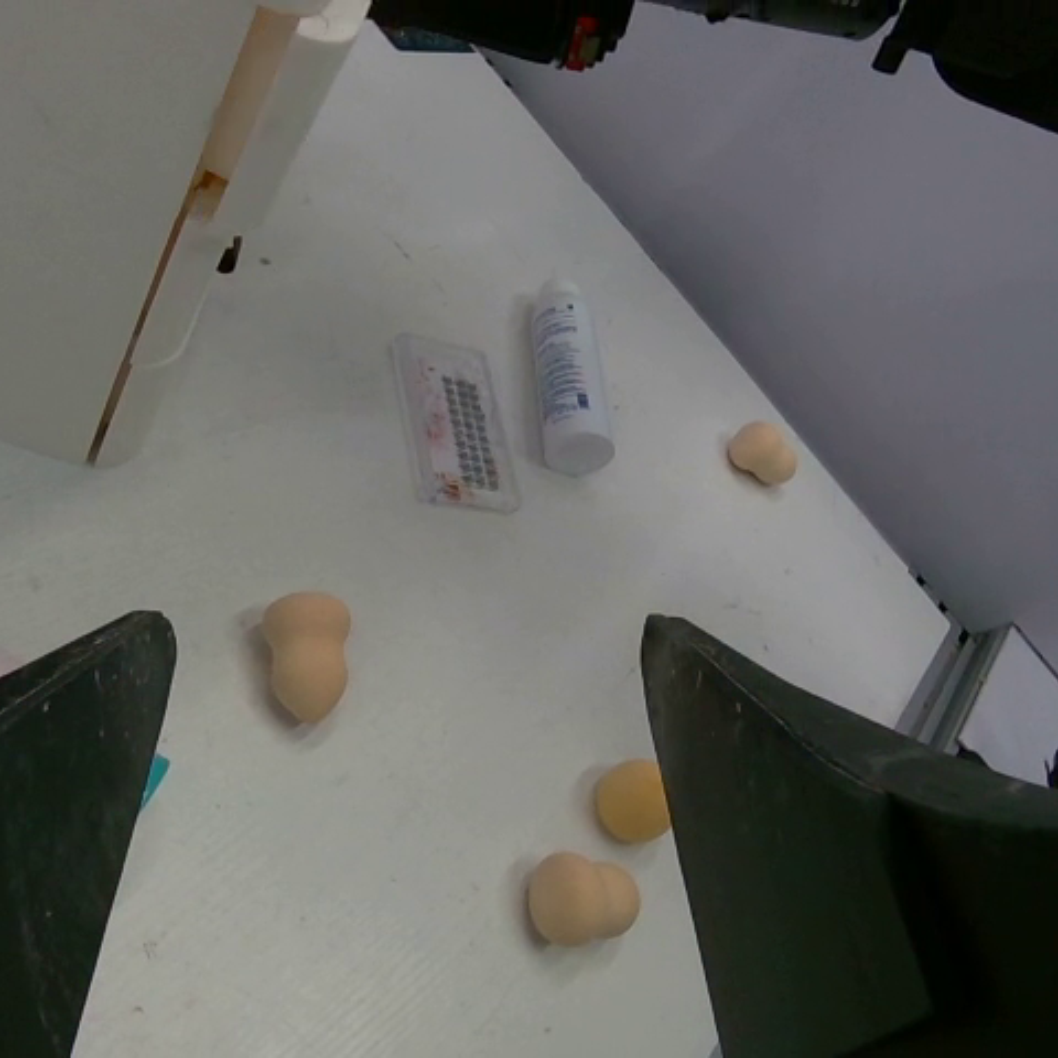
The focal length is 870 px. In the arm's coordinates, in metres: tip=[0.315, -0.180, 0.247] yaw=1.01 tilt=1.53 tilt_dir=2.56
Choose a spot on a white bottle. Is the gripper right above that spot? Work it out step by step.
White bottle: at (569, 380)
Where the gripper would land: (112, 914)
Gap right in the image ≈ 0.199 m
Gap up in the image ≈ 0.334 m
Image right, in the arm's axes = (cos(yaw), sin(yaw)) = (cos(1.01), sin(1.01)) = (0.532, 0.847)
Image up, in the arm's axes = (-sin(yaw), cos(yaw)) = (-0.847, 0.532)
Move = gap right × image right + gap up × image up = 0.199 × (0.532, 0.847) + 0.334 × (-0.847, 0.532) = (-0.177, 0.346) m
Target = tip + move = (0.315, -0.180) + (-0.177, 0.346) = (0.138, 0.166) m
Length of the move = √((-0.177)² + 0.346²) = 0.389 m
Lined up (within 0.02 m)? 0.389 ≥ 0.02, so no
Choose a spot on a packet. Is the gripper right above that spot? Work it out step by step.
Packet: at (455, 419)
Where the gripper would land: (112, 914)
Gap right in the image ≈ 0.136 m
Gap up in the image ≈ 0.302 m
Image right, in the arm's axes = (cos(yaw), sin(yaw)) = (cos(1.01), sin(1.01)) = (0.532, 0.847)
Image up, in the arm's axes = (-sin(yaw), cos(yaw)) = (-0.847, 0.532)
Move = gap right × image right + gap up × image up = 0.136 × (0.532, 0.847) + 0.302 × (-0.847, 0.532) = (-0.183, 0.276) m
Target = tip + move = (0.315, -0.180) + (-0.183, 0.276) = (0.132, 0.096) m
Length of the move = √((-0.183)² + 0.276²) = 0.331 m
Lined up (within 0.02 m)? 0.331 ≥ 0.02, so no
